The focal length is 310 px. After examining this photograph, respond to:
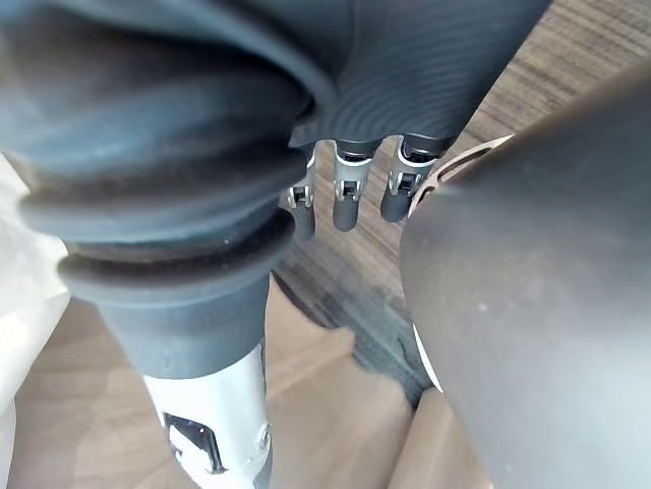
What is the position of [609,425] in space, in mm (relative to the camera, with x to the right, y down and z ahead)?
(51, 30, 53)

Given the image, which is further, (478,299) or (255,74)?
(478,299)

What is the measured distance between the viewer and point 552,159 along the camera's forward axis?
6.9cm

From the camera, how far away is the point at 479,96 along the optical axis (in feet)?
0.275

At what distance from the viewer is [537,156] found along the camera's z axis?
73mm

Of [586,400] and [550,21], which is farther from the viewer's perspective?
[550,21]

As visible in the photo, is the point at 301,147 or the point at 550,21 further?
the point at 550,21

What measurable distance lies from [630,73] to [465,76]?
0.114ft

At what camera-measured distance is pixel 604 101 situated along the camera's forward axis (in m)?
0.065

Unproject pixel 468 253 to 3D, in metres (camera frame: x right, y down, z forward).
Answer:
(0.040, -0.001, 0.081)

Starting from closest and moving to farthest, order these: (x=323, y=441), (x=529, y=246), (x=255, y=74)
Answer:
(x=255, y=74), (x=529, y=246), (x=323, y=441)

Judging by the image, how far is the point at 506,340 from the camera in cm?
6.9

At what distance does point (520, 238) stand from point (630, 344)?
2.7cm

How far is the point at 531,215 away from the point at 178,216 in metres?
0.073

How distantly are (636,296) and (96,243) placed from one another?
9.3cm

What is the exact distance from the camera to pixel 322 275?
2.054 ft

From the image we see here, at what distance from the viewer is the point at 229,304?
2.40 inches

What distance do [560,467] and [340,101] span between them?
8.9cm

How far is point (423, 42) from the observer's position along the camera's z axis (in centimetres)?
6.2

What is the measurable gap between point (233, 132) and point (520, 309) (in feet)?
0.222

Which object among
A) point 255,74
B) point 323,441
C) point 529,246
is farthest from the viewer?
point 323,441

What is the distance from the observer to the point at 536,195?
6.9 centimetres

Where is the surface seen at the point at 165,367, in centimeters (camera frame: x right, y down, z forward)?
(-3.2, 2.3, 6.3)
